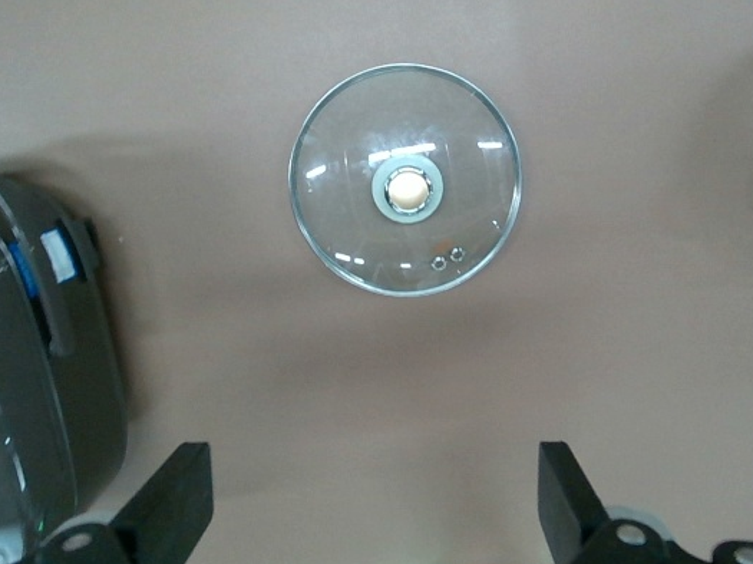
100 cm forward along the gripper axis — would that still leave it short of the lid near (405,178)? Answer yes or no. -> no
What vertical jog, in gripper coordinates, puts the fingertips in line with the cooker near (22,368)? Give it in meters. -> down by 0.059 m
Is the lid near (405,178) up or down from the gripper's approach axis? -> up
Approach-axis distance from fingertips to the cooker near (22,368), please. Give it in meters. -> 0.267 m
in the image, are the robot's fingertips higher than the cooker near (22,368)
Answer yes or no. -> no
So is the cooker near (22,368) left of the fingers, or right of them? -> left
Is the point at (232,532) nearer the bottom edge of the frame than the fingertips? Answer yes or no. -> yes
